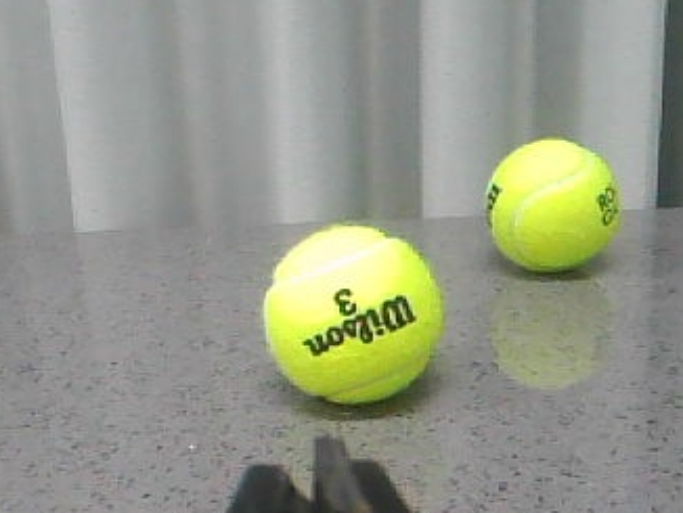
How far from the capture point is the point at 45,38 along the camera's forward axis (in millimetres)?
653

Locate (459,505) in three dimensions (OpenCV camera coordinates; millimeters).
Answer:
(37, 78, 320)

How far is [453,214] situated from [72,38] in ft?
0.868

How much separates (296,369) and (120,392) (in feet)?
0.283

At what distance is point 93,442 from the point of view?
0.374m

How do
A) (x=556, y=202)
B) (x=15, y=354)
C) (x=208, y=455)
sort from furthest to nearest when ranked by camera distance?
(x=556, y=202) → (x=15, y=354) → (x=208, y=455)

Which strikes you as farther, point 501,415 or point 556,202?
point 556,202

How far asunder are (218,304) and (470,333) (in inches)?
5.25

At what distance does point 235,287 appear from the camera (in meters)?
0.546

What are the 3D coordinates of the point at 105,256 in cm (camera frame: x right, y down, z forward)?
(-14.4, 0.0, 62.3)

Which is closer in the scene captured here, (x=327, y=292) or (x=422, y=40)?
(x=327, y=292)

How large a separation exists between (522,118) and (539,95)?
0.018 m

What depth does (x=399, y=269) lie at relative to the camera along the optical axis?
1.234ft

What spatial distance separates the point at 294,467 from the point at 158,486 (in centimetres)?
4.6

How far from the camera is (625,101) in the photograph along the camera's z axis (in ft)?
2.131

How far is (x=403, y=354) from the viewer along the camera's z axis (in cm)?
37.2

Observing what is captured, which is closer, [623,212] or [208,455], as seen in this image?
[208,455]

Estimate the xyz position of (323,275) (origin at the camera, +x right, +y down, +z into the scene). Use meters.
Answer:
(-0.006, 0.007, 0.372)

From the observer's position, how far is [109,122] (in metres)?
0.660

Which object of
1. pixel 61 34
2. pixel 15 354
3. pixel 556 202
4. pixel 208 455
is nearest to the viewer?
pixel 208 455

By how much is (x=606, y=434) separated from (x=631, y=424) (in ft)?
0.041

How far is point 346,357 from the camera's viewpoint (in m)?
0.365

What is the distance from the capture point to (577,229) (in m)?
0.514
